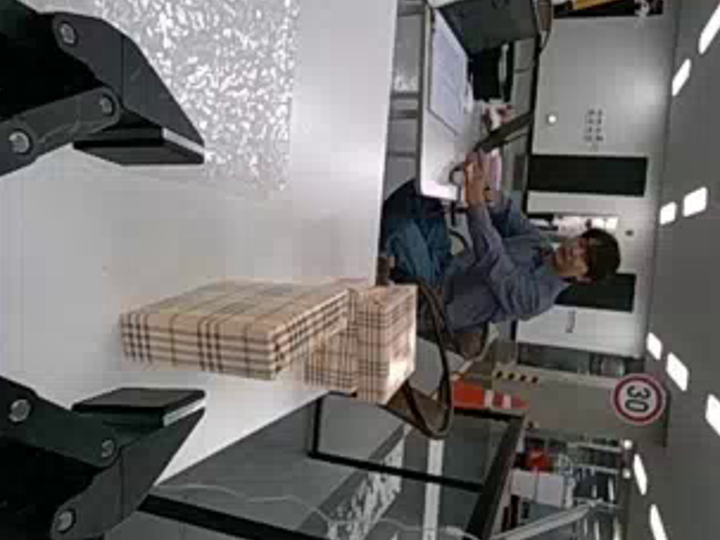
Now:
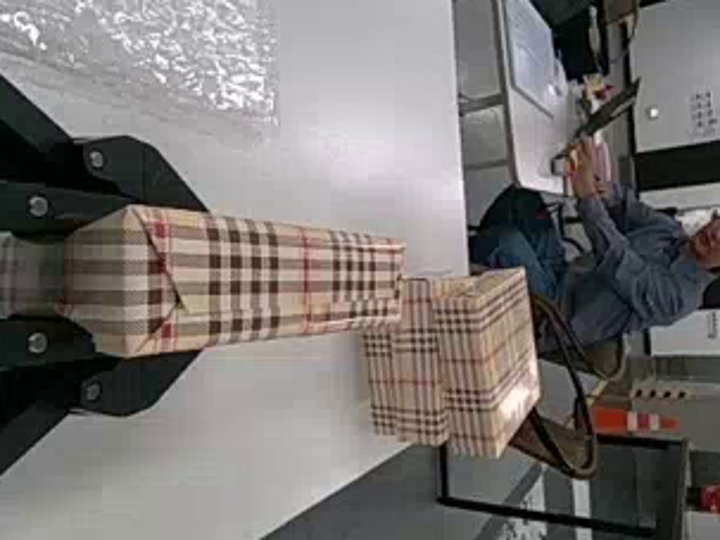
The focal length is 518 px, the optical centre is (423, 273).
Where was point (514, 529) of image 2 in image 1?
[372, 484]
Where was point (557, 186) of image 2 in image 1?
[452, 194]
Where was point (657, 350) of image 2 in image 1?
[521, 337]
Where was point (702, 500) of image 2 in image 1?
[526, 462]
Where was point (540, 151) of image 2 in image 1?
[442, 163]
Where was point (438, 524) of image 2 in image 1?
[306, 475]
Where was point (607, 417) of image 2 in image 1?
[468, 393]
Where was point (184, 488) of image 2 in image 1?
[211, 403]
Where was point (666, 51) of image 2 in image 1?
[571, 65]
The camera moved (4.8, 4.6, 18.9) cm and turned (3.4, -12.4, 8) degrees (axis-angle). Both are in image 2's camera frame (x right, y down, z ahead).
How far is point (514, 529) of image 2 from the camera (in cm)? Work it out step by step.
Match in image 1: (372, 484)
Lens distortion: small
Without the rotation = (372, 484) rotated by (-3.4, 12.4, -8) degrees = (518, 520)
Shift in y = 520 - 529 = -9 px, too small to triangulate
Depth ~ 286.0 cm
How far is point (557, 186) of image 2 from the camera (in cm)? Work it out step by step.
Match in image 1: (452, 194)
Lens distortion: small
Without the rotation = (452, 194) rotated by (-3.4, 12.4, -8) degrees = (557, 212)
Shift in y = 212 - 186 = 26 px
Pixels from centre = 212 - 273 = -61 px
Depth = (focal length * move down - pixels from centre * move ahead) / shift = (518 * 4.6 - (-61) * 18.9) / 26 = (2382.8 - (-1152.9)) / 26 = 3535.7 / 26 = 136.0 cm
